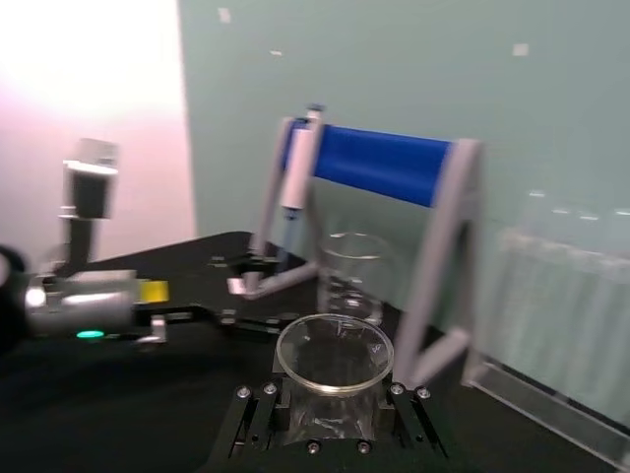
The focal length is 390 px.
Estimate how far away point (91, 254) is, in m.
0.293
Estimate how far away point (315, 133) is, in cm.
49.2
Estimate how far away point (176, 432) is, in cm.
36.6
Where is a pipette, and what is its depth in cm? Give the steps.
Position in the image: (305, 145)
Edges: (282, 186), (306, 191)
Apparent size = √((306 - 282)² + (191 - 186)²) = 25 px
Physical size ≈ 3.4 cm
Distance = focal length · physical size / apparent size = 390 · 3.4 / 25 = 53.0 cm
